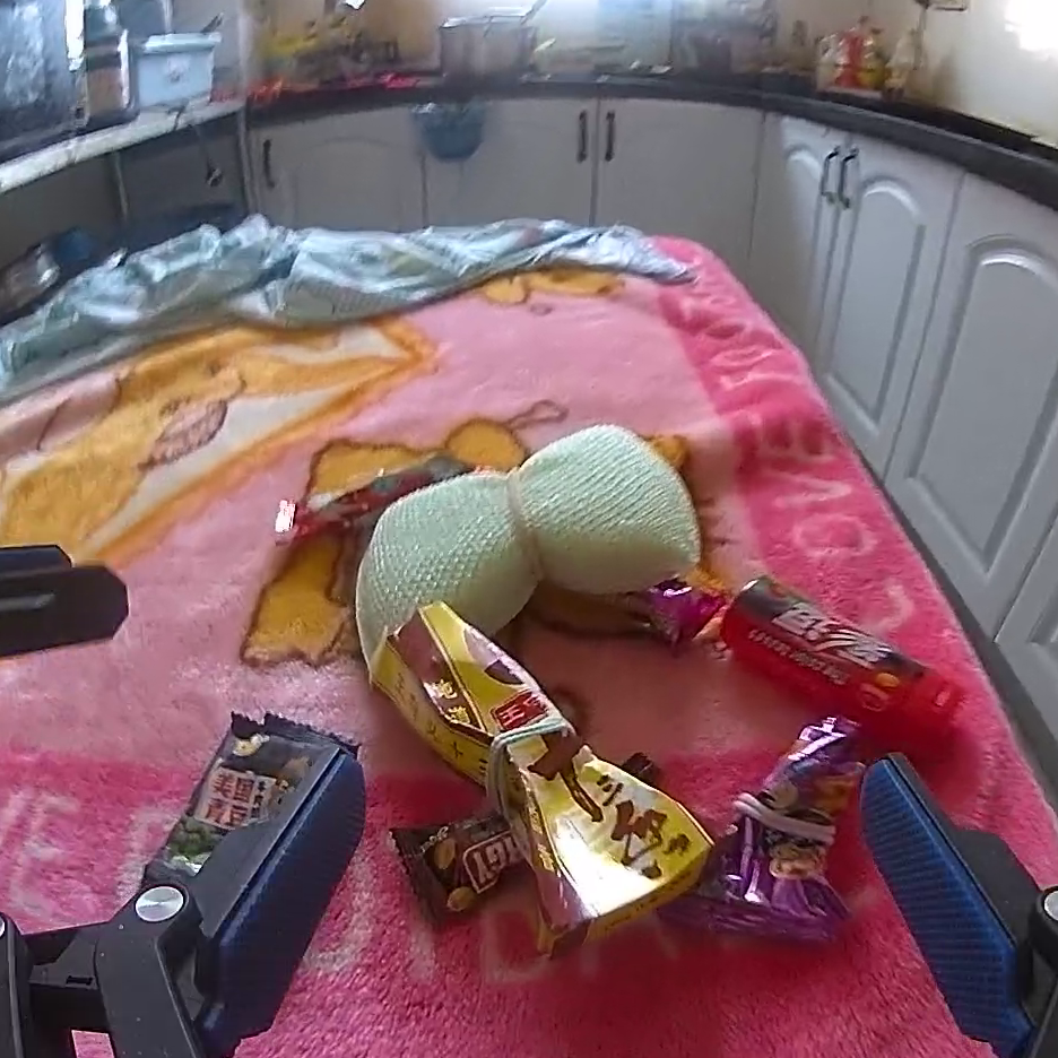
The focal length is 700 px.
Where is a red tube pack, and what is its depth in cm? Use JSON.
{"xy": [833, 653], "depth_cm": 23.0}
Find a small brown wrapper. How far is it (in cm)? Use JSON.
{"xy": [460, 852], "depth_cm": 18.6}
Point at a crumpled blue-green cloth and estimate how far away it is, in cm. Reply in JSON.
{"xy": [304, 286], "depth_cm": 49.7}
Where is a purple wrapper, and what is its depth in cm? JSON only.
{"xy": [785, 840], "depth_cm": 18.9}
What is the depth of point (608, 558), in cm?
24.0
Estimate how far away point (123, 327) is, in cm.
48.2
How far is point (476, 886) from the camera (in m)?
0.183
